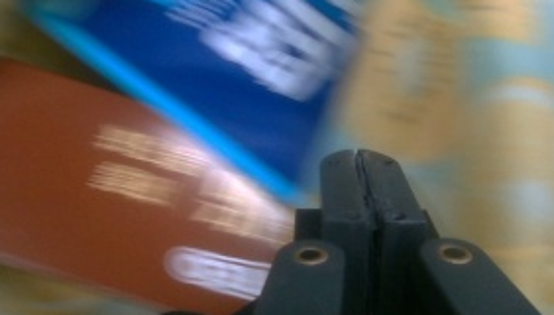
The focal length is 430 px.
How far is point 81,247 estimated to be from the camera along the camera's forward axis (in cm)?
11.5

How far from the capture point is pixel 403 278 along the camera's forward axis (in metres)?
0.075

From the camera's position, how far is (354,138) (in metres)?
0.126

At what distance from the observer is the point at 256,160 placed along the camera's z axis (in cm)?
12.7

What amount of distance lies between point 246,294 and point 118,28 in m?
0.091

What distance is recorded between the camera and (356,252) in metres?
0.075

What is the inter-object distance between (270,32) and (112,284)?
9.0 centimetres

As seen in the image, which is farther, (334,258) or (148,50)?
(148,50)

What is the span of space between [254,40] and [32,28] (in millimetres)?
68

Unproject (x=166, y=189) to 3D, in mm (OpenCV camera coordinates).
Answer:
(-30, 9, 121)

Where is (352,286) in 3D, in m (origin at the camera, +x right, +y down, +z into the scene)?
(0.014, 0.023, 0.075)

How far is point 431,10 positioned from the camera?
15.2 centimetres

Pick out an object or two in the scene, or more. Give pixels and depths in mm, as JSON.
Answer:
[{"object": "brown book", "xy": [67, 186], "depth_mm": 120}, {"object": "blue book", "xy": [224, 38], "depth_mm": 142}]

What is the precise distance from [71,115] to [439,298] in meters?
0.111

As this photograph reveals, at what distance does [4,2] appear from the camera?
0.132 m

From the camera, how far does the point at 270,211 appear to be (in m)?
0.121

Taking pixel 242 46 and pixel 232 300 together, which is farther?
pixel 242 46

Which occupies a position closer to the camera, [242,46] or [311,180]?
[311,180]
